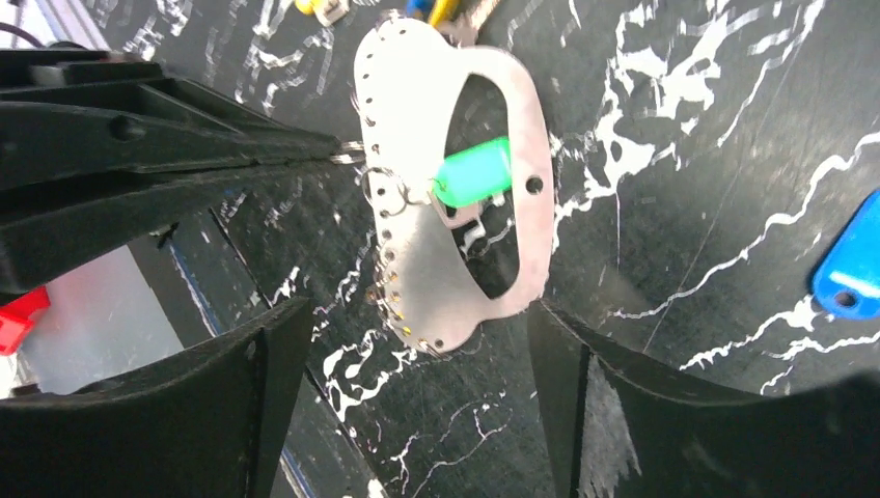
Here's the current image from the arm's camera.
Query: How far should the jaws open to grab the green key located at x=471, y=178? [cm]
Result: 2.3 cm
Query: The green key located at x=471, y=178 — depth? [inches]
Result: 8.1 in
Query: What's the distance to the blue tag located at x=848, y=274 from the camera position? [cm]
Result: 15.3 cm
